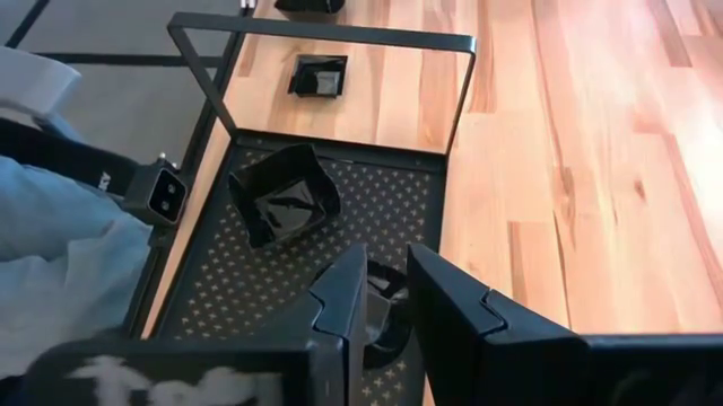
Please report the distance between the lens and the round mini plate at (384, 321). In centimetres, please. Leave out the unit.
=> 29.8
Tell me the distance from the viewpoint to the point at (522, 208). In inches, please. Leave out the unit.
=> 13.8
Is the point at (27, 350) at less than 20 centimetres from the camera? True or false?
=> false
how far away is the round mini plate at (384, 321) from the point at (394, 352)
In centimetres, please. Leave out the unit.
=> 2.5
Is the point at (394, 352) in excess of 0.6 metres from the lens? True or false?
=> false
